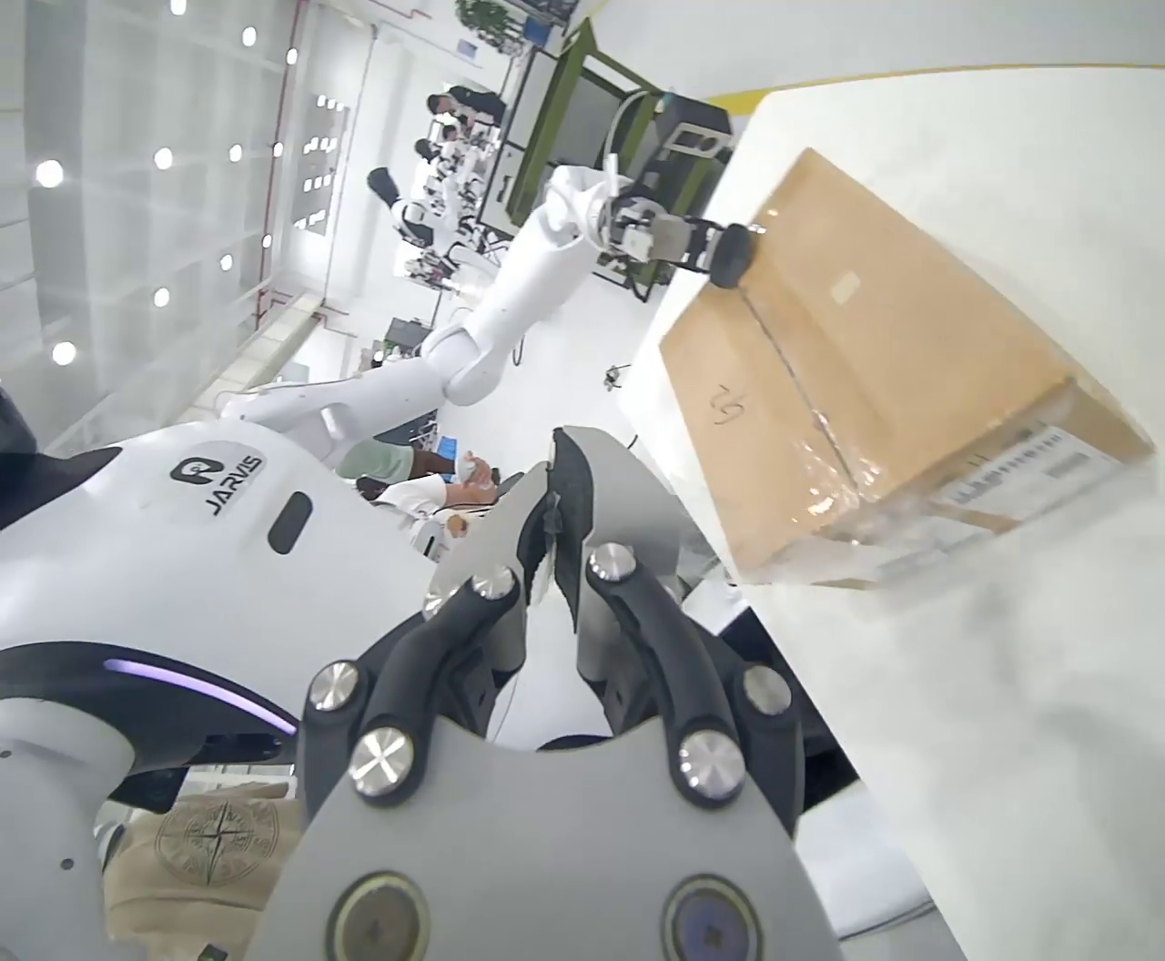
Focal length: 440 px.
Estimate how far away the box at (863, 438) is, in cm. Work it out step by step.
True span: about 24.7 cm
Opposite edges: (747, 578), (990, 286)
Apparent span = sqrt((990 - 747)^2 + (578 - 286)^2) = 380 px
Distance from the camera = focal length * true span / apparent span = 440 * 24.7 / 380 = 28.6 cm
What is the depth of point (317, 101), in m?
5.19
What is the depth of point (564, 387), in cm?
291.3
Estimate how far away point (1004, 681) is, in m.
0.29
